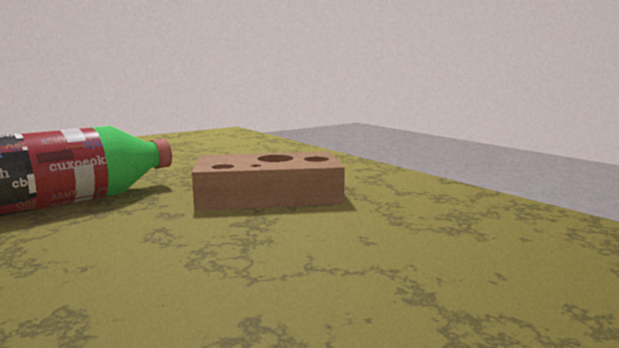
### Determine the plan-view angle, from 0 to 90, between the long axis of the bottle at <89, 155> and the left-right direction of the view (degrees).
About 41 degrees.

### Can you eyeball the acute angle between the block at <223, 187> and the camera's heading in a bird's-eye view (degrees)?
About 82 degrees.

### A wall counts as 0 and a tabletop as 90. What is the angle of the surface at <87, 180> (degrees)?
About 13 degrees.

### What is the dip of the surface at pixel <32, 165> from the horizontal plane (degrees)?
About 70 degrees.

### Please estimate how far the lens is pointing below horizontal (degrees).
About 14 degrees.

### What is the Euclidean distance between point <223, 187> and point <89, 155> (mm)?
About 120 mm.

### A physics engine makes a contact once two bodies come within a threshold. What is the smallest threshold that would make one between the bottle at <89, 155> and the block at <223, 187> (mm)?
About 29 mm.

